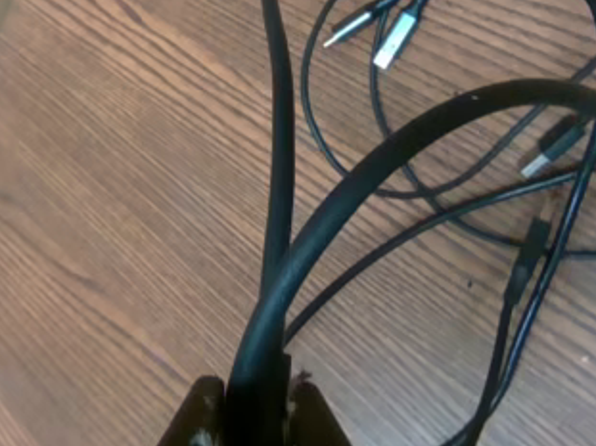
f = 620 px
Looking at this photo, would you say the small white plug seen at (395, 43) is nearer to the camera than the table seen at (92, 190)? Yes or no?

Yes

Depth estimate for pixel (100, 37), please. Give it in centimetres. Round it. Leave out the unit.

41

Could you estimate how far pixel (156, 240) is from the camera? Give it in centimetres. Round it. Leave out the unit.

38

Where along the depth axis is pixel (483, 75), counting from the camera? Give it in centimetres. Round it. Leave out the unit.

30

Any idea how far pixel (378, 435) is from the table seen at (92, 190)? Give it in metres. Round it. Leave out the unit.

0.23

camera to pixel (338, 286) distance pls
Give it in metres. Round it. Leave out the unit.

0.32

